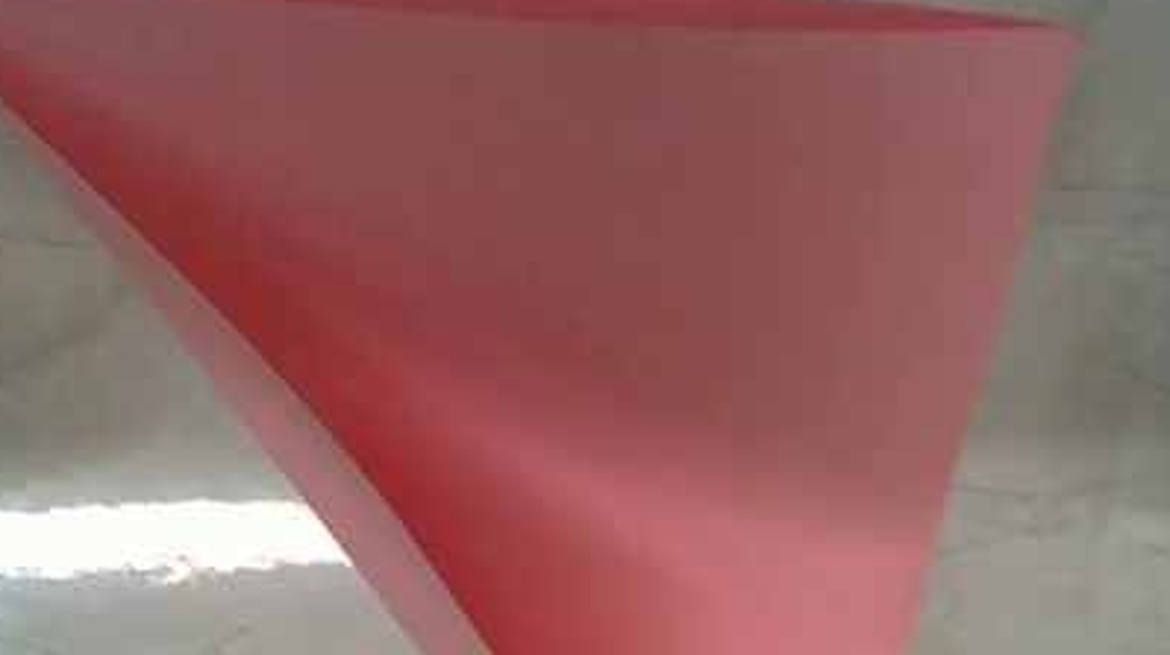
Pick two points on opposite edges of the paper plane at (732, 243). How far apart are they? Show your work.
Actual size ~ 10.0 cm
Edge pixels: (338, 544), (1023, 22)
Size in pixels = sqrt((1023 - 338)**2 + (544 - 22)**2) = 861 px
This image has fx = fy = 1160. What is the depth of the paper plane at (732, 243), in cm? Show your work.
Distance from the camera = focal length * actual size / size in pixels = 1160 * 10.0 / 861 = 13.5 cm
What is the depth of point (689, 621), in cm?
15.3
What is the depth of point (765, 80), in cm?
12.7
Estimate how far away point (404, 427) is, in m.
0.132
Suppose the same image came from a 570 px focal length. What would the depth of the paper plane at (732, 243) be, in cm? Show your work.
Distance from the camera = focal length * actual size / size in pixels = 570 * 10.0 / 861 = 6.6 cm
